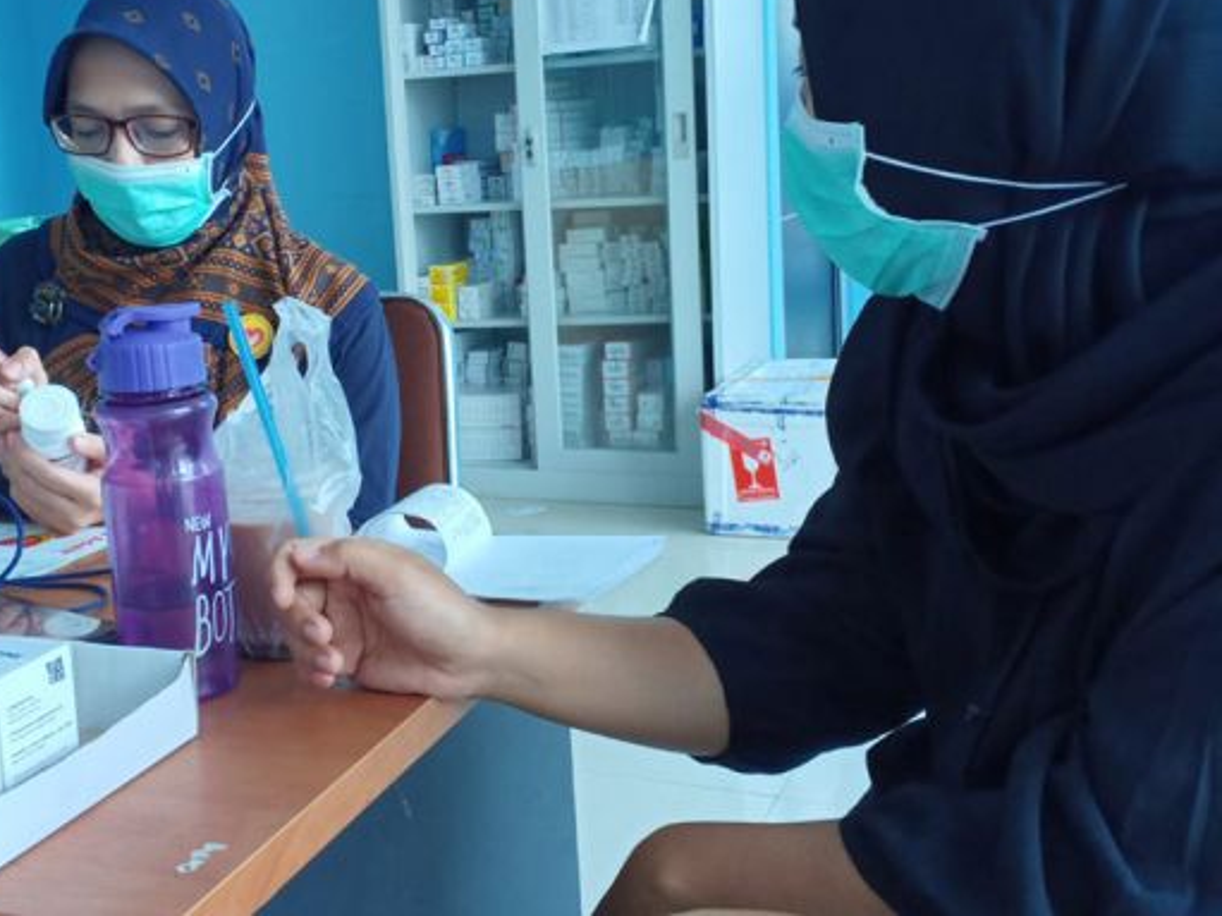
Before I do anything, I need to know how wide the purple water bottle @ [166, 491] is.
2.3 inches
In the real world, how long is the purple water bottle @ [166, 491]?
7.6 inches
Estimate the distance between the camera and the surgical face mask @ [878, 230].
44.5 inches
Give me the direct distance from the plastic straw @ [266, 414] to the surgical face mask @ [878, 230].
12.9 inches
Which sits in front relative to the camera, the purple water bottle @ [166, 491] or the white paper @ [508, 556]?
the purple water bottle
